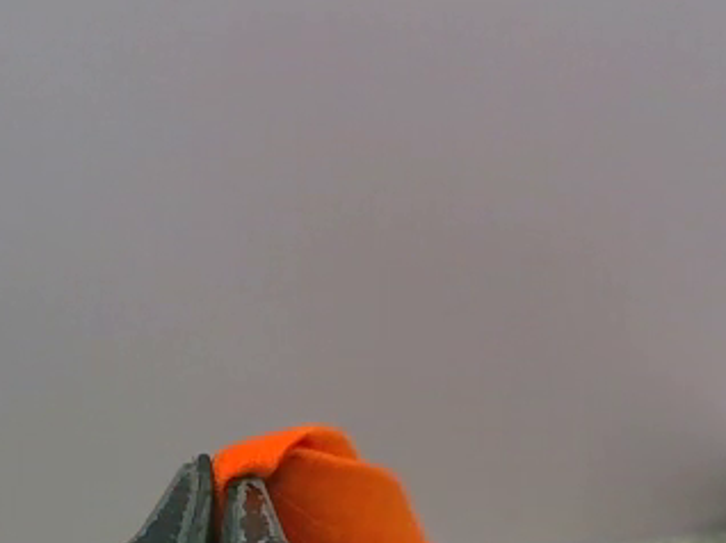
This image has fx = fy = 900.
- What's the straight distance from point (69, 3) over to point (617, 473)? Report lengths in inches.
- roughly 20.8 in
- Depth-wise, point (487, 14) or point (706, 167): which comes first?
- The closer one is point (487, 14).
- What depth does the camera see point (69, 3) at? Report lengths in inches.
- Close to 15.9 in.
